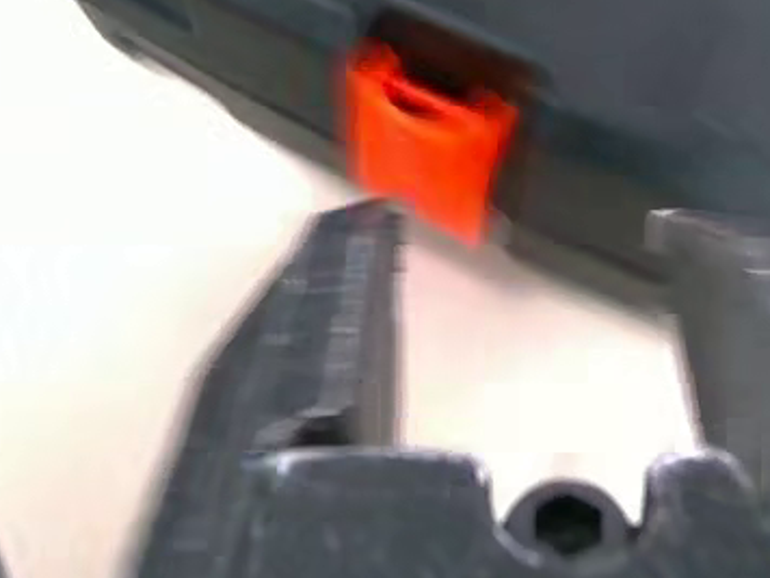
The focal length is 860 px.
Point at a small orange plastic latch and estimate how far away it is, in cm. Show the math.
Position in the image: (425, 146)
Edges: (349, 110), (494, 174)
Size in pixels = √((494 − 349)² + (174 − 110)²) = 158 px
Physical size ≈ 2.9 cm
Depth = focal length × physical size ÷ size in pixels = 860 × 2.9 ÷ 158 = 15.8 cm
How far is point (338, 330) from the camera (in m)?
0.07
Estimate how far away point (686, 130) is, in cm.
12.2
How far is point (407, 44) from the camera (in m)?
0.15
